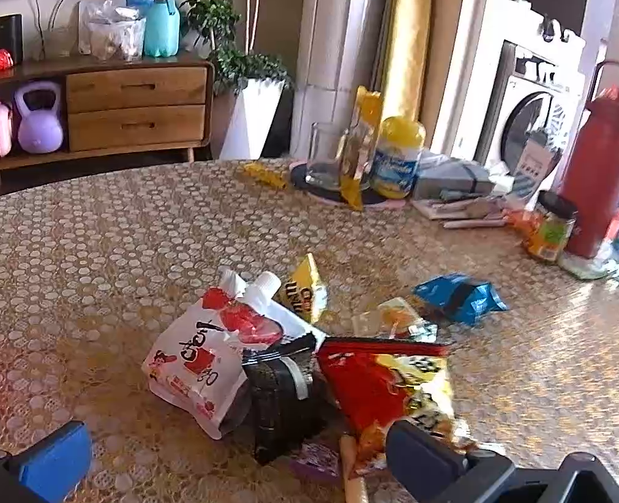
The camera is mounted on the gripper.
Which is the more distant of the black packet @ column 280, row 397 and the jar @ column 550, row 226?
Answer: the jar
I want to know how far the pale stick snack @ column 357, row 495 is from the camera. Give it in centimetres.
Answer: 24.0 cm
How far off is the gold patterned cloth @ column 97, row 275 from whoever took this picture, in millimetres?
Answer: 390 mm
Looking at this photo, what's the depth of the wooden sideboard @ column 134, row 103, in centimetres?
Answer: 147.8 cm
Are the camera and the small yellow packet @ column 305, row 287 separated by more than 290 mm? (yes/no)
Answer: yes
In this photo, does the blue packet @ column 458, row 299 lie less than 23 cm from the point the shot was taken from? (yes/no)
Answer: no
